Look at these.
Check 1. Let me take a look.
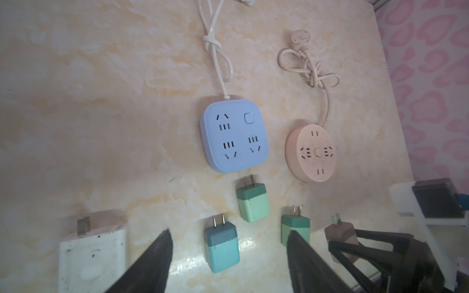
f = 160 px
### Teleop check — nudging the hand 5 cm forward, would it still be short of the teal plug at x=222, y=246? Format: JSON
{"estimate": true}

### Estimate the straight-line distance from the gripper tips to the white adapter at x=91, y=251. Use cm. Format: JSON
{"estimate_cm": 15.2}

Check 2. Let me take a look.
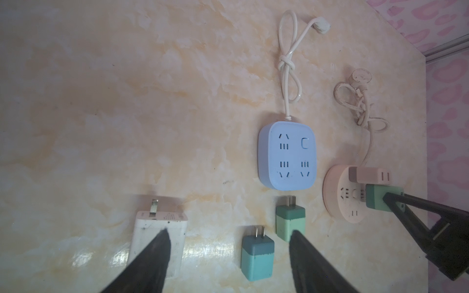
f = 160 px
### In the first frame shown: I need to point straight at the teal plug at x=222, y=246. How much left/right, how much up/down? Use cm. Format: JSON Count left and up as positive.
{"left_cm": 0.6, "up_cm": -11.4}

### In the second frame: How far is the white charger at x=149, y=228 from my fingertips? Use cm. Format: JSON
{"estimate_cm": 11.1}

